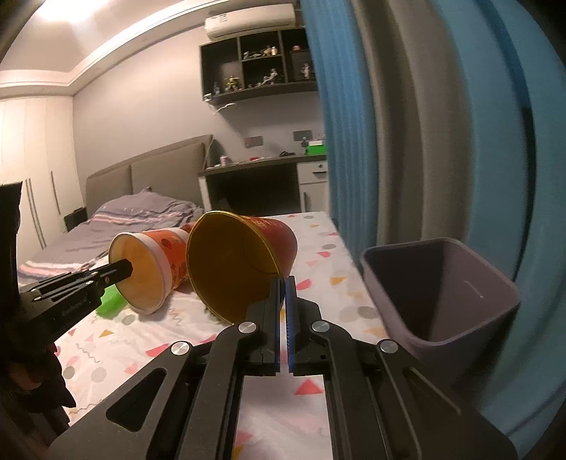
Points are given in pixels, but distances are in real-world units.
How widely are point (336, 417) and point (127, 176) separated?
2542 mm

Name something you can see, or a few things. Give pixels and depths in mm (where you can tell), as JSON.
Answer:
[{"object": "orange cup", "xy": [149, 269]}, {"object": "grey-purple bin", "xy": [439, 301], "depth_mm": 387}]

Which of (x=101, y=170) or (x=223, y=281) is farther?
(x=101, y=170)

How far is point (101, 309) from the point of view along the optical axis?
0.29 meters

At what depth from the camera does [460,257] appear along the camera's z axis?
1.073 ft

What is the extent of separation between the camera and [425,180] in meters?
0.39

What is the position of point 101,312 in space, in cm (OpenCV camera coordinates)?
(-34.7, 15.5, 29.4)

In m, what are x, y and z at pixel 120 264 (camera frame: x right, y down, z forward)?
(-0.153, 0.031, 0.165)

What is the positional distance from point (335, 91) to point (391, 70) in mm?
599

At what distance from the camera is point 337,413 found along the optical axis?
4.2cm

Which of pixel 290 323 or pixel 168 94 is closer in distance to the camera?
pixel 290 323

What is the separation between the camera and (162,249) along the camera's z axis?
0.527 ft

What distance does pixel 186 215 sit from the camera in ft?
4.96

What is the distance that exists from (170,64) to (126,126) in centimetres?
85.8

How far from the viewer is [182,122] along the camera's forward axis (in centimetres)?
185.3

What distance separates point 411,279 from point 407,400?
41.8cm

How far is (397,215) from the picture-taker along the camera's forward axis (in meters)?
0.50

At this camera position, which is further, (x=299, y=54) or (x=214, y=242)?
(x=299, y=54)
